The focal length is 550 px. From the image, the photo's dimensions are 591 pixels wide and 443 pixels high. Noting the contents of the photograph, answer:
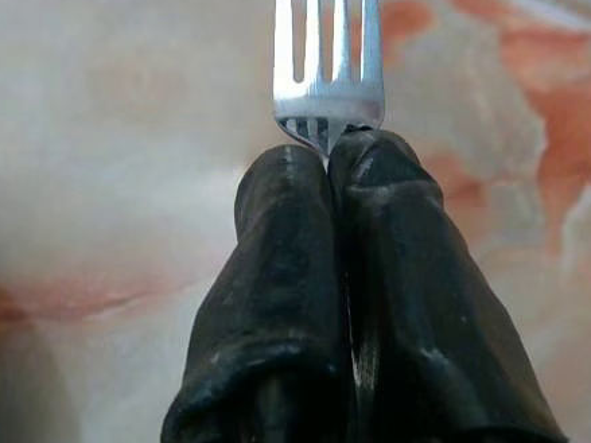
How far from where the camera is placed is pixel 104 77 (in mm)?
168

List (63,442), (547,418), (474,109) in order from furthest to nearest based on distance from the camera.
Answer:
(474,109), (63,442), (547,418)

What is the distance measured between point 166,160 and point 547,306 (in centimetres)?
10.7

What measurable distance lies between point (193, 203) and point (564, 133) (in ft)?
0.38

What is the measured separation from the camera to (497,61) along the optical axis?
0.18 meters

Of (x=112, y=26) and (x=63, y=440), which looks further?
(x=112, y=26)

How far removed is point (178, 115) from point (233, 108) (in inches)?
0.63

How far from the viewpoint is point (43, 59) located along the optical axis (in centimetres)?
17.1

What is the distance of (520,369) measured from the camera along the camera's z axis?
6.7cm

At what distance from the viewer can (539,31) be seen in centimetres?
19.1

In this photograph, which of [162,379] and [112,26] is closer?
[162,379]

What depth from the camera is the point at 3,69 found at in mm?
169

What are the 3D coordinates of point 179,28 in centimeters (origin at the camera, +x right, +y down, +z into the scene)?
(-3.8, -6.3, 18.1)

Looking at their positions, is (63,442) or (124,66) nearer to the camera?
(63,442)

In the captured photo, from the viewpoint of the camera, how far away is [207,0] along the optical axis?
19.0 centimetres

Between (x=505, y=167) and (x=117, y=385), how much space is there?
11.9 centimetres

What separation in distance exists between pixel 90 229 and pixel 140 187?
0.02 meters

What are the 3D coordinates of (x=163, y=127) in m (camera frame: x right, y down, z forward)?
(-0.038, -0.027, 0.157)

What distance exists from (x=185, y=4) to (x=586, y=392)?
0.556 feet

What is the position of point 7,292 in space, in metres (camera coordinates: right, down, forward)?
(-0.067, 0.017, 0.128)

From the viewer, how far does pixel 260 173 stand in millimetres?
97

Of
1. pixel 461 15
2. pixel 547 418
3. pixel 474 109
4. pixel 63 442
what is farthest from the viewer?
pixel 461 15

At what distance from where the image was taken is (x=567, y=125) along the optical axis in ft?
0.55
